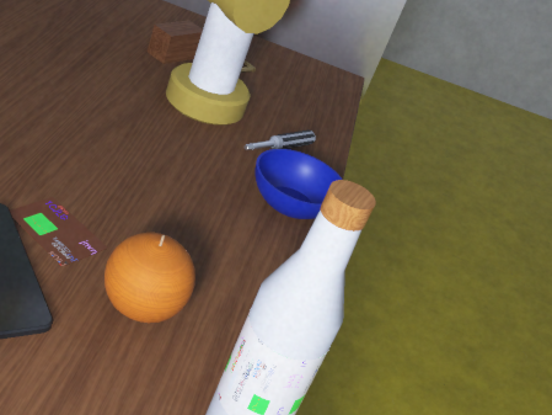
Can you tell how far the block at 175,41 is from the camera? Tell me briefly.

1072 millimetres or so.

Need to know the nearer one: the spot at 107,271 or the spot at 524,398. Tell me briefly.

The spot at 107,271, by the look of it.

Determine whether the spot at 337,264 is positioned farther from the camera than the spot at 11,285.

no

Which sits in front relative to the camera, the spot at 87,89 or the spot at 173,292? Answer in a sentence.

The spot at 173,292 is the nearer one.

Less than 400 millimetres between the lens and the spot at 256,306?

no

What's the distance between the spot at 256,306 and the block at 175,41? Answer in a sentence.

My estimate is 627 millimetres.

